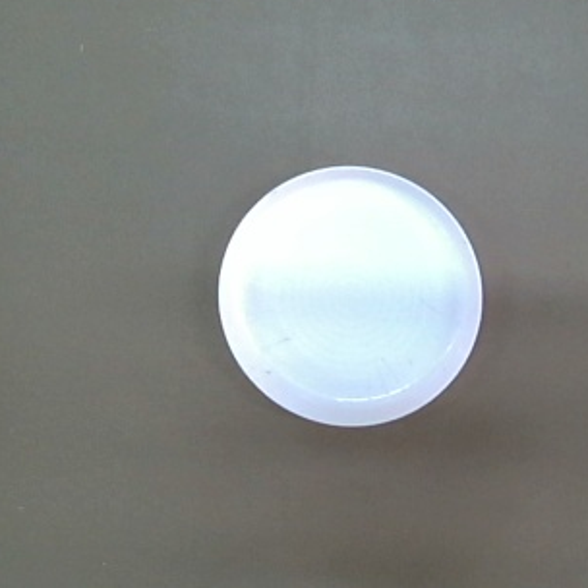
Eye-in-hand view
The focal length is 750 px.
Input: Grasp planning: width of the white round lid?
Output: 18.3 centimeters.
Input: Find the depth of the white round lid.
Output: 54.1 centimeters.
